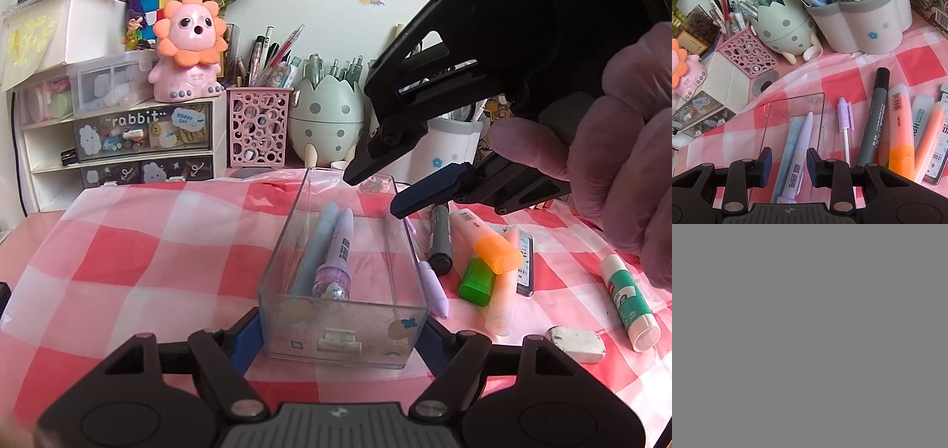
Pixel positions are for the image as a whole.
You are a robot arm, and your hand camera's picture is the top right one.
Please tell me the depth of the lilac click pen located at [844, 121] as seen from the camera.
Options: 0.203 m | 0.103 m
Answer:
0.203 m
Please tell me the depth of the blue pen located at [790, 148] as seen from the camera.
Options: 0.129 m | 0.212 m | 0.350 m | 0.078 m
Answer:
0.212 m
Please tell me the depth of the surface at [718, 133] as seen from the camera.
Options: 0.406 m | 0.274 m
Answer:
0.274 m
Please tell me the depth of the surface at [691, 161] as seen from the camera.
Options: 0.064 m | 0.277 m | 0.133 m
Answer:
0.277 m
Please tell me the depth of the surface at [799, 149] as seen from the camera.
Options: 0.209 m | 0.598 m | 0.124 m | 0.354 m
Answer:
0.209 m
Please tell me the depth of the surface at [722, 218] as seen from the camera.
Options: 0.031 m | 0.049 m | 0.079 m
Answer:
0.049 m
